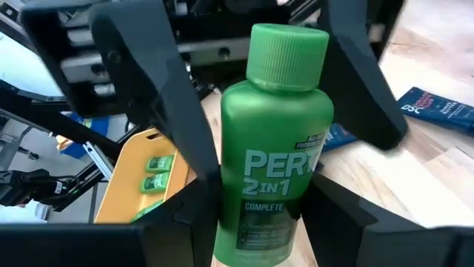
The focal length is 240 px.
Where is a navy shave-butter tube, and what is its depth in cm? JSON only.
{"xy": [426, 107], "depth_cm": 28.5}
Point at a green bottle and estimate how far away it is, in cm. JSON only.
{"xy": [277, 110], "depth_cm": 6.8}
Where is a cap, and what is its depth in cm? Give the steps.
Location: (286, 52)
Opposite edges: (248, 52), (323, 62)
Apparent span = sqrt((323 - 248)^2 + (62 - 52)^2) = 76 px
True span: about 2.2 cm
Depth = focal length * true span / apparent span = 240 * 2.2 / 76 = 6.9 cm
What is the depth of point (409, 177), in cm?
27.4
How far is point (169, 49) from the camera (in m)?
0.086
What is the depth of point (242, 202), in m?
0.083
